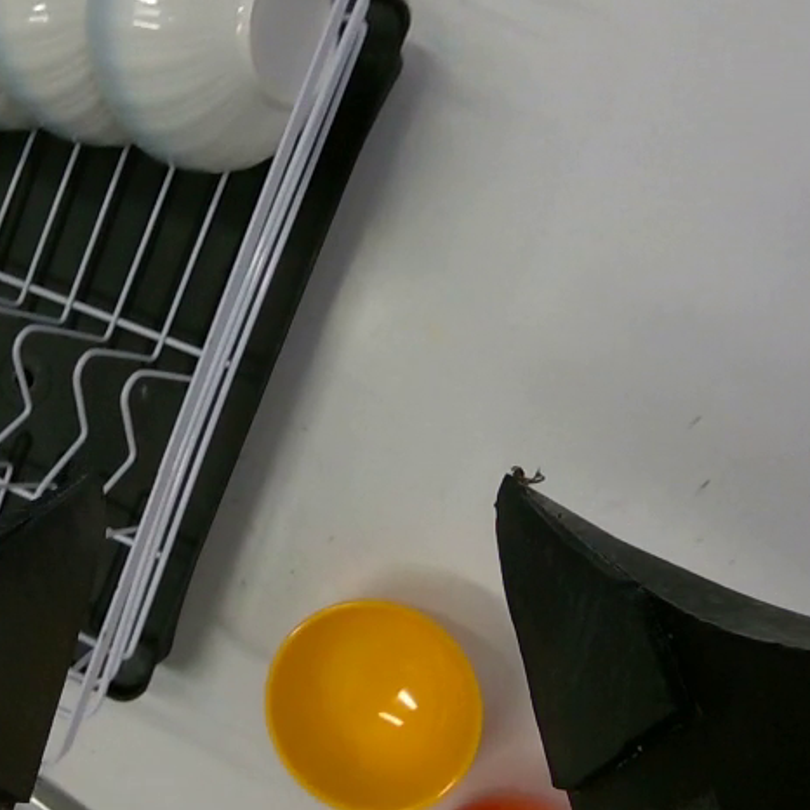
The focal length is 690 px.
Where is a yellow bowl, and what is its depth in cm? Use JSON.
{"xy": [371, 692], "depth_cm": 38.1}
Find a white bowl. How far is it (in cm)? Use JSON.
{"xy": [200, 73], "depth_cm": 27.3}
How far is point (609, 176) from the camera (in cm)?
38.5
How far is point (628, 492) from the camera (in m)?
0.382
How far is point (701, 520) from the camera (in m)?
0.375
